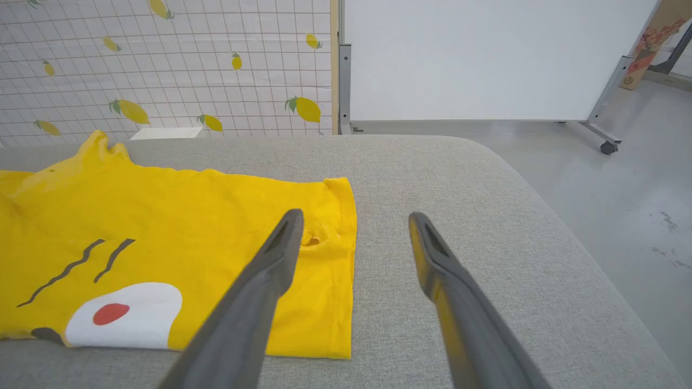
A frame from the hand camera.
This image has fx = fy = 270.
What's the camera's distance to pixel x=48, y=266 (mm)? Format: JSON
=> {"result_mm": 237}
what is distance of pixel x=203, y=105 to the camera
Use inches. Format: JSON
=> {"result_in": 35.1}
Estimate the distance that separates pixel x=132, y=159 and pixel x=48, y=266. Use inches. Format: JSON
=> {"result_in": 7.7}
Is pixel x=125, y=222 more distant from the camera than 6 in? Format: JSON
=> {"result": true}
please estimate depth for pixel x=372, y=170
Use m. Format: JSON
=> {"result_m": 0.382}
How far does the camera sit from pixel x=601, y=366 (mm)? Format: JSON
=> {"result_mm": 205}
